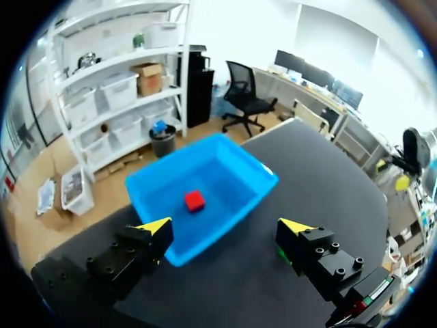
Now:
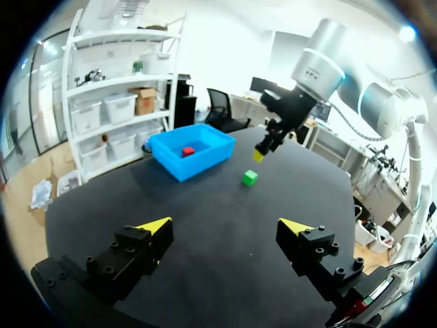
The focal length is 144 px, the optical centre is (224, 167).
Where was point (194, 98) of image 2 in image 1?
[212, 72]
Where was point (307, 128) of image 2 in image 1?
[337, 115]
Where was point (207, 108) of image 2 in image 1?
[226, 83]
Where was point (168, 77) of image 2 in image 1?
[178, 49]
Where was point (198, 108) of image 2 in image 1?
[216, 83]
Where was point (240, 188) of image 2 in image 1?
[273, 268]
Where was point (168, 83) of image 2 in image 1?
[179, 56]
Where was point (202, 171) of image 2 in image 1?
[218, 238]
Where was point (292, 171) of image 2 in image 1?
[339, 212]
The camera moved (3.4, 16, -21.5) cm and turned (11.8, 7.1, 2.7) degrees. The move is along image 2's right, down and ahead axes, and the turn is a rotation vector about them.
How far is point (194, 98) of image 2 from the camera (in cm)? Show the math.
In image 1: (212, 72)
Lens distortion: too large to triangulate
Depth ≈ 167.6 cm
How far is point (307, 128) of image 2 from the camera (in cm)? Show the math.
In image 1: (337, 115)
Lens distortion: too large to triangulate
Depth ≈ 215.2 cm
